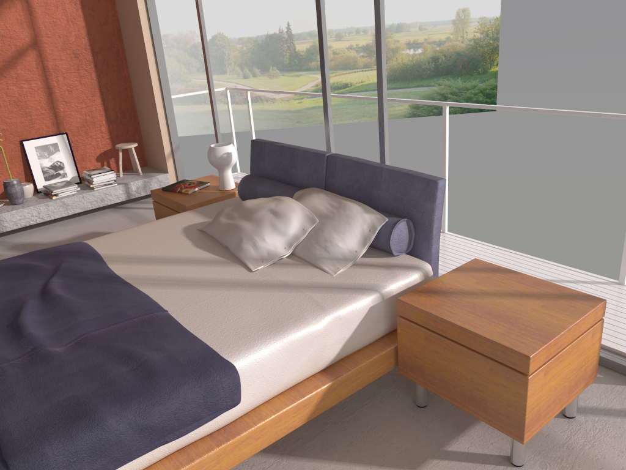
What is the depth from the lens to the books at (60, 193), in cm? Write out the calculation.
Edge pixels: (41, 192), (80, 190)
True span parallel to the image plane ≈ 39.9 cm
Span in the image = √((80 − 41)² + (192 − 190)²) = 39 px
Focal length ≈ 540 px
Distance from the camera = focal length × true span / span in the image = 540 × 39.9 / 39 = 552.5 cm
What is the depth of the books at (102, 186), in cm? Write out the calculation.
Edge pixels: (90, 188), (117, 184)
True span parallel to the image plane ≈ 28.6 cm
Span in the image = √((117 − 90)² + (188 − 184)²) = 27 px
Distance from the camera = focal length × true span / span in the image = 540 × 28.6 / 27 = 572.0 cm
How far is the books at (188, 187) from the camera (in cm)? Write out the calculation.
Edge pixels: (163, 186), (207, 186)
True span parallel to the image plane ≈ 34.2 cm
Span in the image = 207 − 163 = 44 px
Distance from the camera = focal length × true span / span in the image = 540 × 34.2 / 44 = 419.7 cm
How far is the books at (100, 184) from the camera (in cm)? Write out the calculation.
Edge pixels: (86, 184), (117, 182)
True span parallel to the image plane ≈ 32.2 cm
Span in the image = √((117 − 86)² + (184 − 182)²) = 31 px
Distance from the camera = focal length × true span / span in the image = 540 × 32.2 / 31 = 560.9 cm
